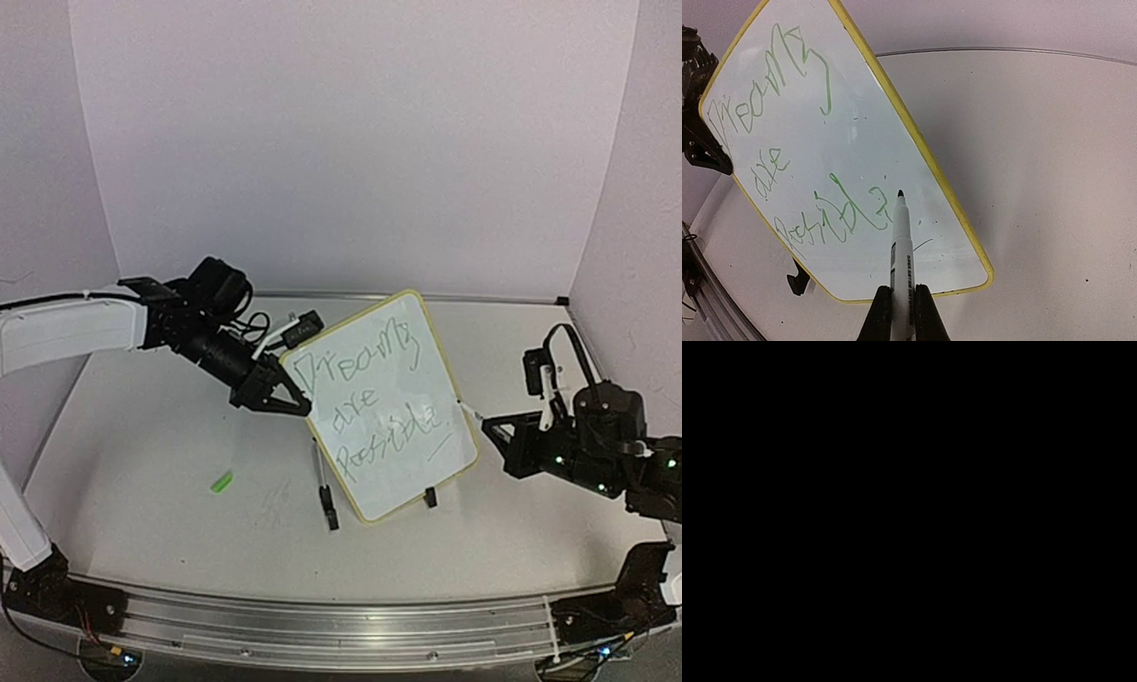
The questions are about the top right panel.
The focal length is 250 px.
To aim the arm at the white marker at [901, 245], jog it 4 mm left and 11 mm up.
The gap from the gripper tips to the whiteboard at [860, 114] is around 116 mm.
